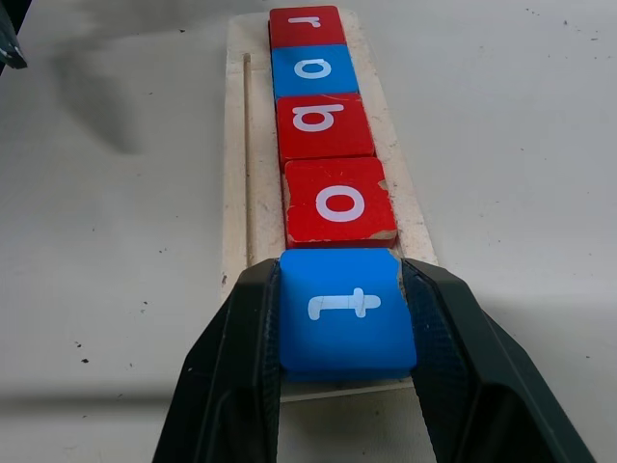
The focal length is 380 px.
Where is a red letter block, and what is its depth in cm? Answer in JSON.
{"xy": [337, 200], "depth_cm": 11.1}
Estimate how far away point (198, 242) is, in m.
0.116
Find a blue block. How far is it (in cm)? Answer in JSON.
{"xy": [354, 335], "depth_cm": 8.3}
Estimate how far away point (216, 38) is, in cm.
17.5
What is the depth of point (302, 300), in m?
0.088
